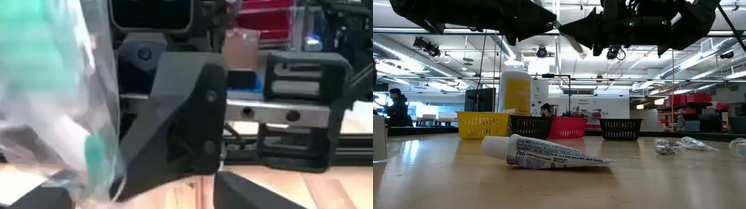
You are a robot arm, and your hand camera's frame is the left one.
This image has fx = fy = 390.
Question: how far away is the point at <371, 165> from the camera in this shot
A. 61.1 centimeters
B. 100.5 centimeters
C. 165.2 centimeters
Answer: A. 61.1 centimeters

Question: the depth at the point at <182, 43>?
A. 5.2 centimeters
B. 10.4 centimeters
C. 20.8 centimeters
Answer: C. 20.8 centimeters

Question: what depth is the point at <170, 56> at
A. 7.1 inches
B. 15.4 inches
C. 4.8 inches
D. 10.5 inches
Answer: A. 7.1 inches

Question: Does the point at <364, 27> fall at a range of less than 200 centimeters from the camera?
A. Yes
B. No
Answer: B. No

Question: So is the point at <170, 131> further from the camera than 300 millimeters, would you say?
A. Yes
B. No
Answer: B. No

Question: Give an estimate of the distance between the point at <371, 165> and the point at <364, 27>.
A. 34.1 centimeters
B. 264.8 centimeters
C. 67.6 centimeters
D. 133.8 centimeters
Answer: B. 264.8 centimeters

